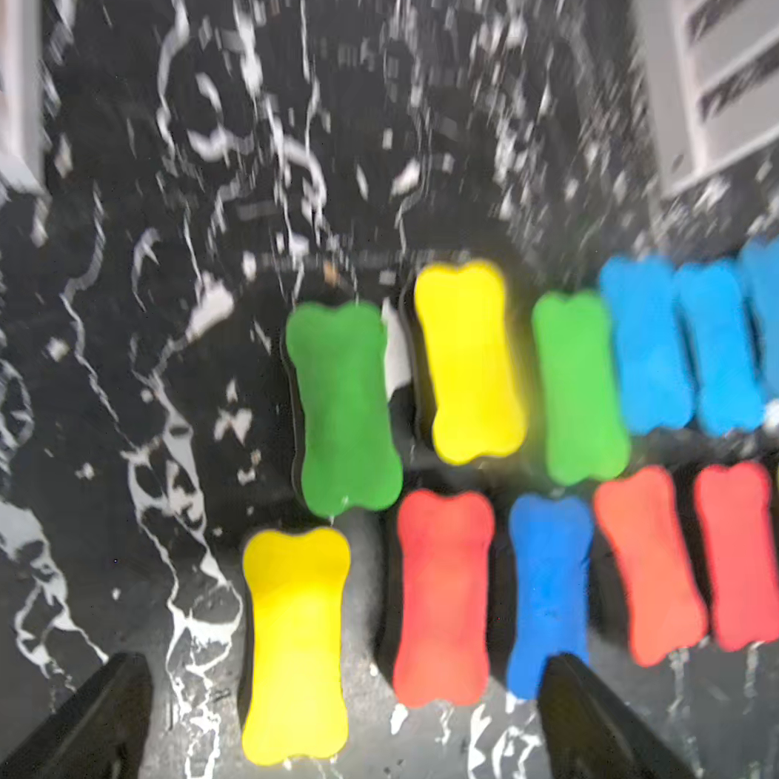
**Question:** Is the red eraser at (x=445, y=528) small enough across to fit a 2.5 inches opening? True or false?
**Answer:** true

